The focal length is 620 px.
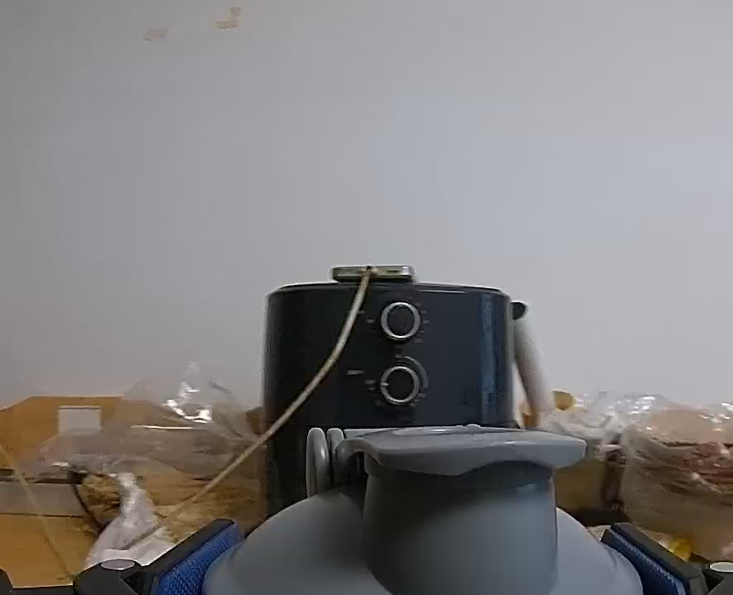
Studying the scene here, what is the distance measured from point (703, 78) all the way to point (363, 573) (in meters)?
1.379

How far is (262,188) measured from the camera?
104.8 cm

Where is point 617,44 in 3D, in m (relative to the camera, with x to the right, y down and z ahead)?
(0.500, -0.543, 1.131)

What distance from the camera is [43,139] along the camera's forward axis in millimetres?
1025

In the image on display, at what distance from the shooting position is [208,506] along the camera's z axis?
0.758 metres

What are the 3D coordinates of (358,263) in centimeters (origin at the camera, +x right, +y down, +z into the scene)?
(-1.4, -5.8, 105.2)

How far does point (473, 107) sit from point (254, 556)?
1.086 m

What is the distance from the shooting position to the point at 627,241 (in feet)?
3.580

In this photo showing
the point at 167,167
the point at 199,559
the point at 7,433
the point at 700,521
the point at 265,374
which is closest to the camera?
the point at 199,559

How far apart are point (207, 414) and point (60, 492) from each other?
24.3 cm

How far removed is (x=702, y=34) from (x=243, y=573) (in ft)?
4.780

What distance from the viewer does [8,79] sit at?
103.0 centimetres

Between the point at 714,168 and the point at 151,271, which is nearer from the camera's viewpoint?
the point at 151,271

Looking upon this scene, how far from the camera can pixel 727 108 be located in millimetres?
1139

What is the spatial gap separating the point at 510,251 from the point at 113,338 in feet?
2.317

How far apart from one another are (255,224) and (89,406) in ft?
1.372

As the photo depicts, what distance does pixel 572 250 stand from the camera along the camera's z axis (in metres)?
1.081

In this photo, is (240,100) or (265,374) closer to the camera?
(265,374)

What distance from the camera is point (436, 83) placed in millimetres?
1090

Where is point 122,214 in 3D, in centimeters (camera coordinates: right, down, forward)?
(-42.7, -15.5, 102.4)

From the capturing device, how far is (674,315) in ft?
3.563

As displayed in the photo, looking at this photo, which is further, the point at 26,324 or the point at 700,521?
the point at 26,324

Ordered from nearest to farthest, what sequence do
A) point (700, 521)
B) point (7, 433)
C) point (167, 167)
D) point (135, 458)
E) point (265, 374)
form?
point (700, 521) < point (265, 374) < point (135, 458) < point (7, 433) < point (167, 167)
